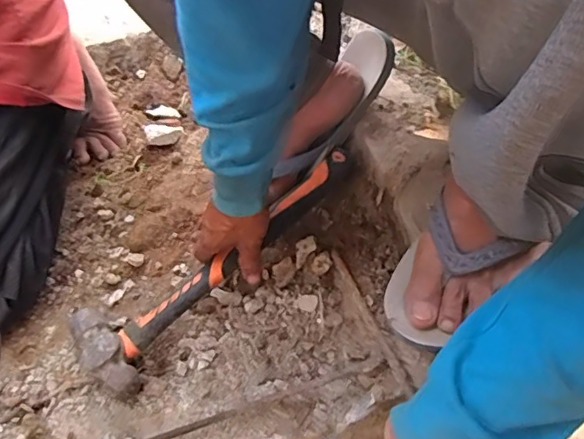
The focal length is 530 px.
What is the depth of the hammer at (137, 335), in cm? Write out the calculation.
Edge pixels: (335, 148), (103, 387)
Actual size across the view ~ 37.4 cm
Size in pixels = sqrt((335 - 103)**2 + (387 - 148)**2) = 333 px
Distance = focal length * actual size / size in pixels = 530 * 37.4 / 333 = 59.5 cm
